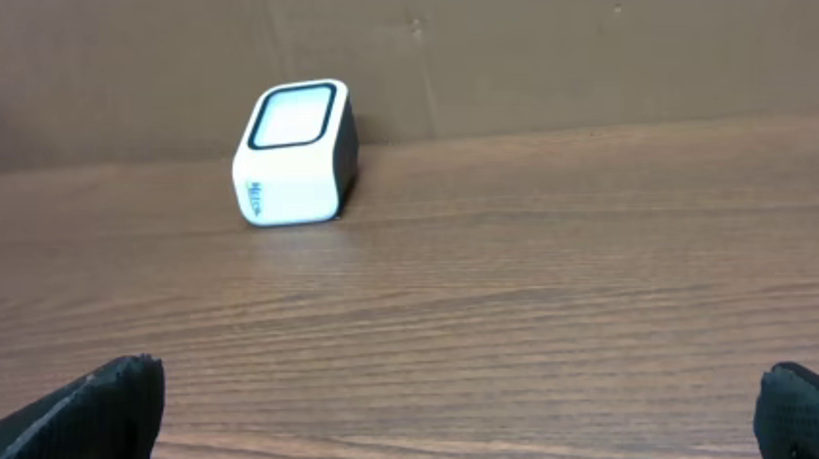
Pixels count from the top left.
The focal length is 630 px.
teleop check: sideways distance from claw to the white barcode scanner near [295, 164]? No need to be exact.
left 14cm
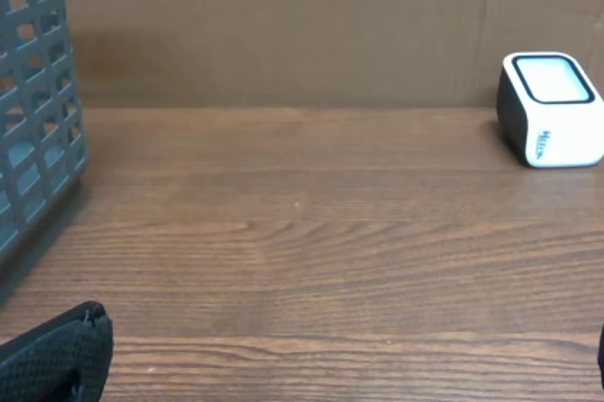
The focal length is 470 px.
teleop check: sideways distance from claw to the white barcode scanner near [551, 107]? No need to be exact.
right 20cm
